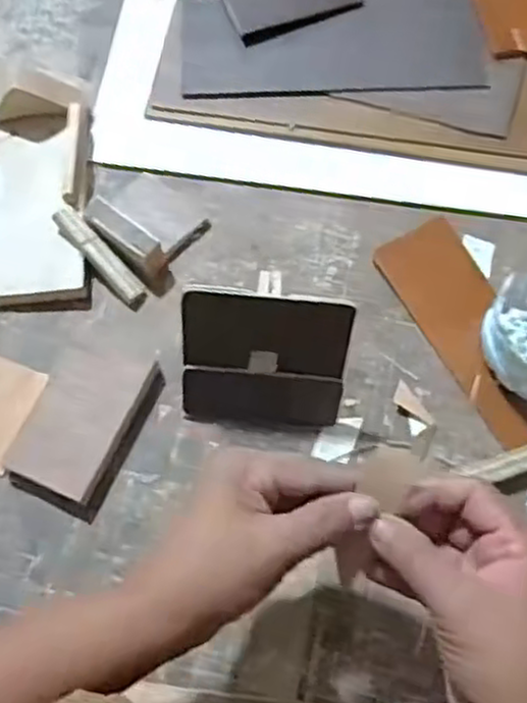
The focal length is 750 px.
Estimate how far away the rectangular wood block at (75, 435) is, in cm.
49.3
